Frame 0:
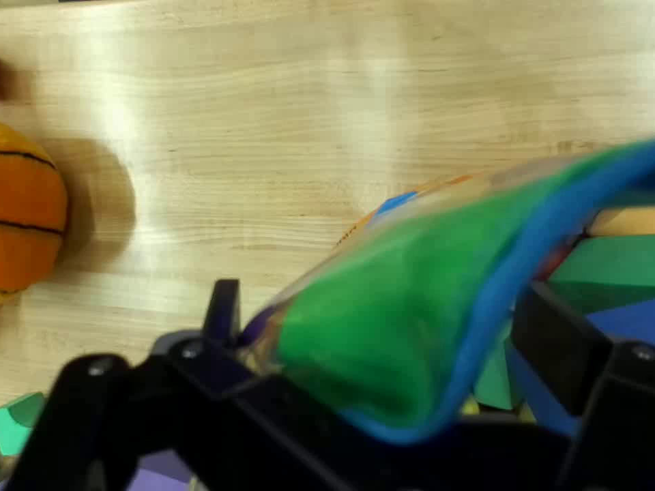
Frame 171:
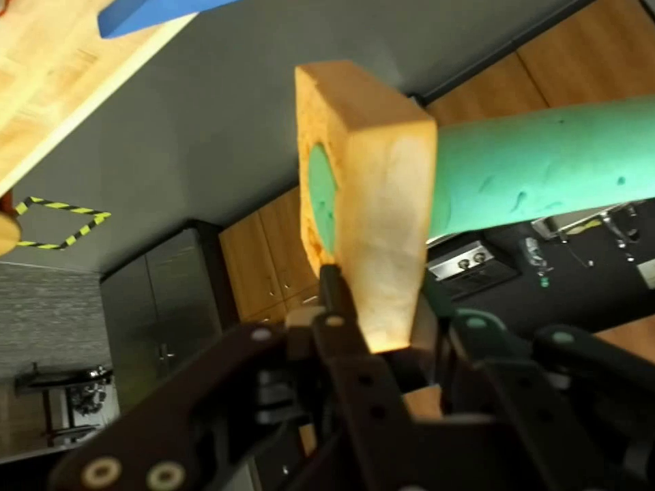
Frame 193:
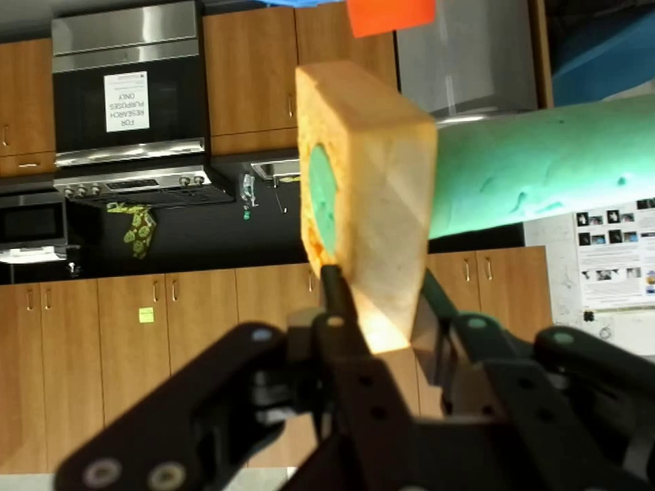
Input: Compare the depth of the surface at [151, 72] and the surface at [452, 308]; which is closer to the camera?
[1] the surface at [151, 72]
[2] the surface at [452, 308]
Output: [2]
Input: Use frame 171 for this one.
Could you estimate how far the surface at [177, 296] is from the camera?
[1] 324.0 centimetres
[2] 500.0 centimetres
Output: [1]
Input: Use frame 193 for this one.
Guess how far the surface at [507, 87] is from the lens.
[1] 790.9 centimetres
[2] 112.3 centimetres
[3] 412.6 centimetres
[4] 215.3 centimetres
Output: [4]
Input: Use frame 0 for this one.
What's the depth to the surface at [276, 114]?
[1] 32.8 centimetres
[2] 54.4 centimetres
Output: [1]
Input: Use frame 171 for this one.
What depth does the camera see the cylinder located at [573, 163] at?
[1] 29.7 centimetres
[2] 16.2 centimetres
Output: [2]
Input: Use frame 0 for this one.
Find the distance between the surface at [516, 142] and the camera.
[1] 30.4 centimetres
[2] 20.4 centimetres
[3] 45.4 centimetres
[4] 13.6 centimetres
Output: [1]
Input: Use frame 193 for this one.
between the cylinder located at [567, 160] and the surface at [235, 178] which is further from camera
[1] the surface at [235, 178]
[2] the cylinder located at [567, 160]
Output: [1]
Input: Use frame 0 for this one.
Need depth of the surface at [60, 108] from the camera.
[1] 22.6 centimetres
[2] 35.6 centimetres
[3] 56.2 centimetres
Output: [2]
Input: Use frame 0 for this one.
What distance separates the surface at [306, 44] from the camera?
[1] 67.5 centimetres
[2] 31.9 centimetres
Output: [2]
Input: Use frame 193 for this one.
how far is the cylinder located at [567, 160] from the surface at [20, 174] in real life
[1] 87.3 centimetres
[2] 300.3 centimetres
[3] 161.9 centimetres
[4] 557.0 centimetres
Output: [2]
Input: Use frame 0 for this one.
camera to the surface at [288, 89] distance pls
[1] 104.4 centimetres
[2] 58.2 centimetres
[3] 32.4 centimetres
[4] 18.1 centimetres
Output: [3]
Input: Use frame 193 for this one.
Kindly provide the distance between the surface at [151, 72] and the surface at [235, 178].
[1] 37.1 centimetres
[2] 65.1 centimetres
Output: [2]
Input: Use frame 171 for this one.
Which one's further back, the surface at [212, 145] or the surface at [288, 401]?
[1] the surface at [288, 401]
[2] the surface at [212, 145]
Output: [2]
